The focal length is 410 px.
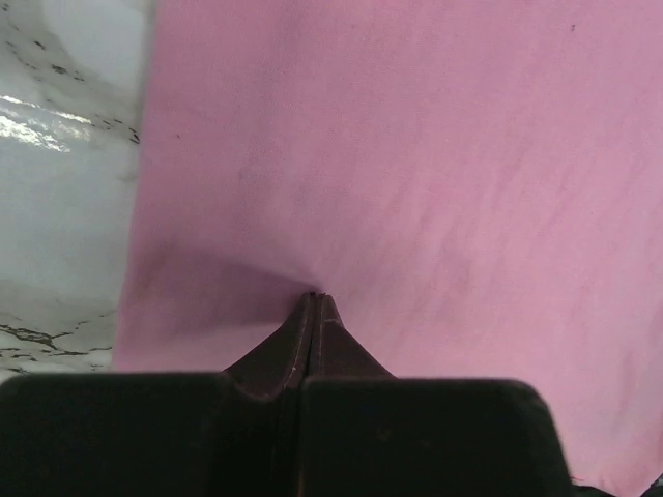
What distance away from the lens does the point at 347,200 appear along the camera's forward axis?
13.6 centimetres

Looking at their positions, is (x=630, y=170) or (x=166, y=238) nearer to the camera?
(x=166, y=238)

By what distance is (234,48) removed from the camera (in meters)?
0.104

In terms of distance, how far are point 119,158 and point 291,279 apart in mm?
66

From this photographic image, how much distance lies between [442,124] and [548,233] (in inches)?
3.17

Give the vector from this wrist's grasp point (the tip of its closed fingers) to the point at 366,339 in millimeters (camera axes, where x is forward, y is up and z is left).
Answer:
(22, -17, -20)

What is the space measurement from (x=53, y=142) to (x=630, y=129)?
20.3 cm

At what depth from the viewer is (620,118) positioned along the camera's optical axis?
15.9cm

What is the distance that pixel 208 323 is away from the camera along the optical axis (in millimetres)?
143

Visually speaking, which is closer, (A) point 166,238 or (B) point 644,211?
(A) point 166,238

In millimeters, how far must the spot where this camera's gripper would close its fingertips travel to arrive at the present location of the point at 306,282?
9

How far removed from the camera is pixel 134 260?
0.401 ft

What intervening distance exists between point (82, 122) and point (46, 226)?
0.102 feet

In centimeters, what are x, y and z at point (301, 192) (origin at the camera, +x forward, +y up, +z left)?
(12.9, 2.0, 1.0)

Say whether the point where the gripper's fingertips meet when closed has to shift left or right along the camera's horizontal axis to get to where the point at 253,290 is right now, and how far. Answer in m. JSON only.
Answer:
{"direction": "left", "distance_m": 0.022}

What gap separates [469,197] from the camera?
153 millimetres

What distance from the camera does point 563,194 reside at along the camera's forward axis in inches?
6.64

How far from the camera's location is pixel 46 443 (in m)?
0.031

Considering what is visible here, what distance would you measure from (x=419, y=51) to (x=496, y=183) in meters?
0.060

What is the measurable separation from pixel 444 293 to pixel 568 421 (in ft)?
0.622

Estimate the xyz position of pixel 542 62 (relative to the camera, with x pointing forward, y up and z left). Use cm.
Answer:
(13.5, 6.4, -7.0)

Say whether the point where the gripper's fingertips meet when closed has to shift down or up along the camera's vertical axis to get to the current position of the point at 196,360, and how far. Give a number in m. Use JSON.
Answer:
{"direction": "down", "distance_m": 0.021}

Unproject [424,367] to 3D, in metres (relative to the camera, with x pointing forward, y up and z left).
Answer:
(0.194, -0.054, -0.043)

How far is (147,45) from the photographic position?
9.7 centimetres

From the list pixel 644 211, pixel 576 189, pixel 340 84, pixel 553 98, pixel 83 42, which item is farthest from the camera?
pixel 644 211

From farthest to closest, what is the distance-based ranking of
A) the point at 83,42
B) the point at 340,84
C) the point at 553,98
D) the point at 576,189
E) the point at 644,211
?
the point at 644,211
the point at 576,189
the point at 553,98
the point at 340,84
the point at 83,42
